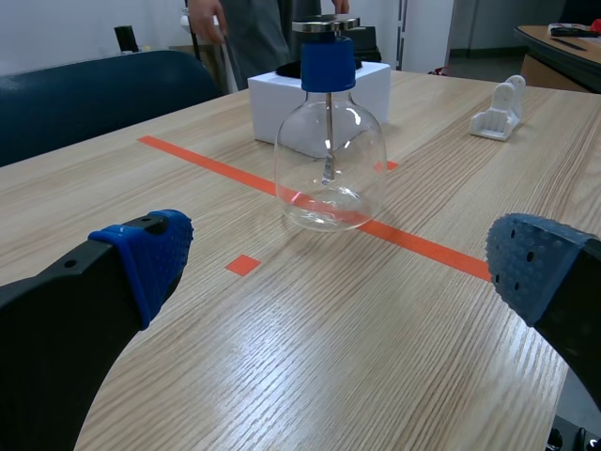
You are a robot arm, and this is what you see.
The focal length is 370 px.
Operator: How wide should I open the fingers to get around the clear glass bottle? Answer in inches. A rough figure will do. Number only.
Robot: 3
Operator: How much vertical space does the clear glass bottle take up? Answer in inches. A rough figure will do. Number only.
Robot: 4
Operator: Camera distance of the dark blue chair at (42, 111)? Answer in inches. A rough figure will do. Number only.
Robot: 22
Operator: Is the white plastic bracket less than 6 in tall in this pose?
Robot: yes
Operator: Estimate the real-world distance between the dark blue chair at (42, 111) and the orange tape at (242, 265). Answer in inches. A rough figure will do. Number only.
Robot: 20
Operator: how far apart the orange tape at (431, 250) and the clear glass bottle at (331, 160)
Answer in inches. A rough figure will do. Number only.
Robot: 4
